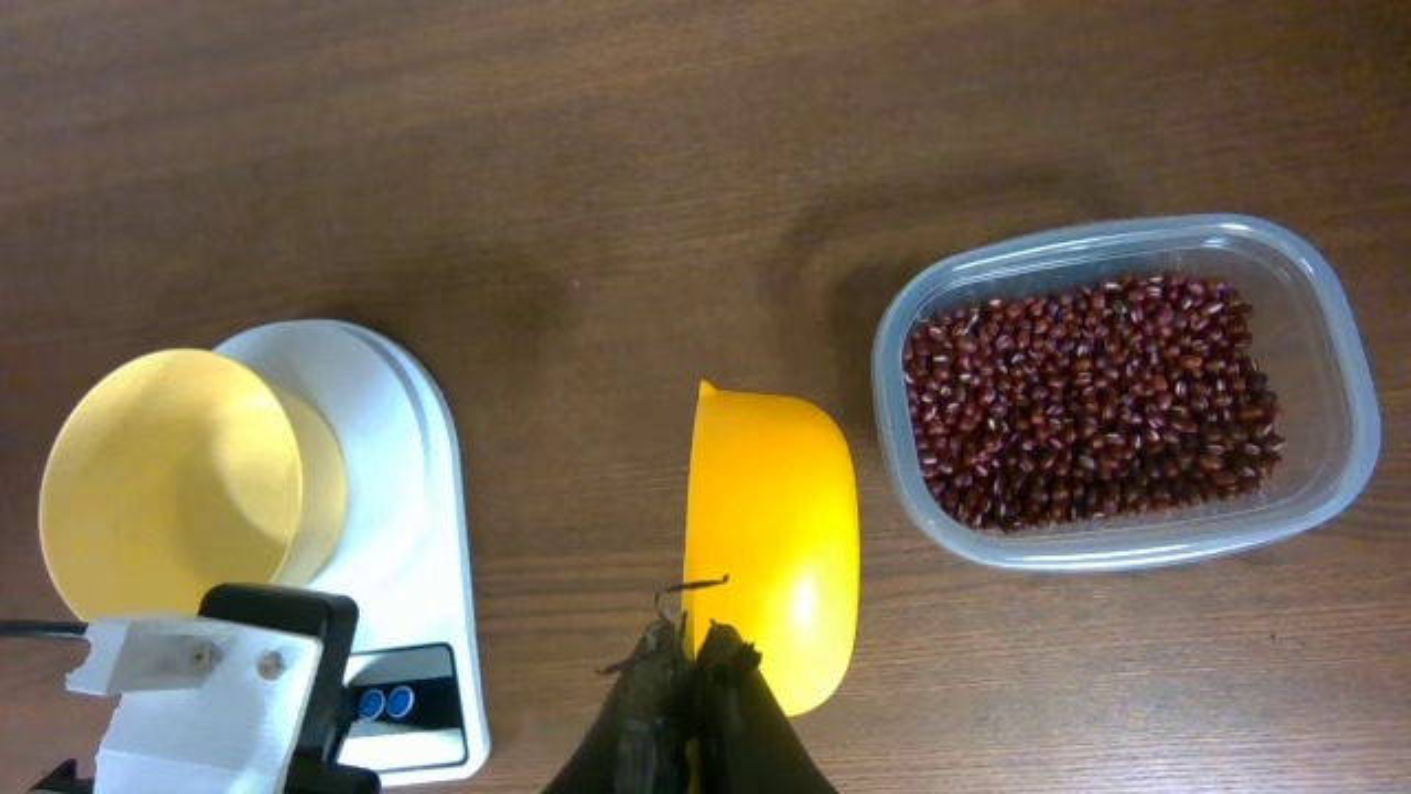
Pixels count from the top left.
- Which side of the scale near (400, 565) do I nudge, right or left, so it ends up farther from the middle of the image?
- Right
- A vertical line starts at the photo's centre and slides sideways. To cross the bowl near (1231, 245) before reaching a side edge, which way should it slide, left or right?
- Right
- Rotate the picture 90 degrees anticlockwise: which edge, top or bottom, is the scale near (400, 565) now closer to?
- Bottom
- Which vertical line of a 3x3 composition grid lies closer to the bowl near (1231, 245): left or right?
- Right
